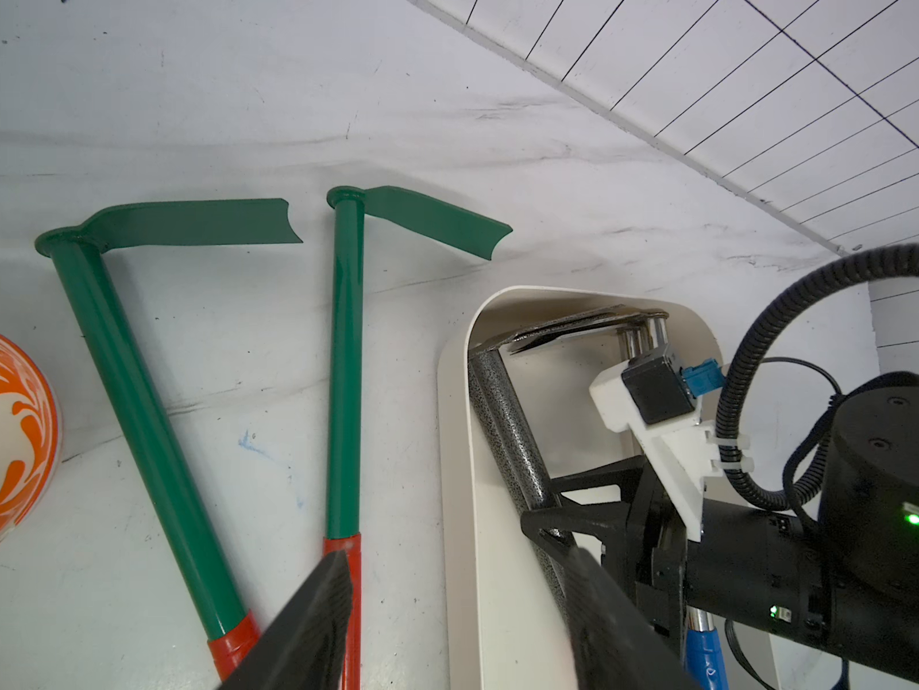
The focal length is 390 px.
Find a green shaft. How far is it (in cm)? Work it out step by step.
Position in the image: (81, 269)
Edges: (70, 241), (229, 630)
Apparent span = sqrt((229 - 70)**2 + (630 - 241)**2) = 420 px
Actual span ~ 22.3 cm
Distance = focal length * actual span / apparent span = 390 * 22.3 / 420 = 20.7 cm
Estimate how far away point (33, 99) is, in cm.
24.3
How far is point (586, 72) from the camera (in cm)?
44.8
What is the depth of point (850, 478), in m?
0.155
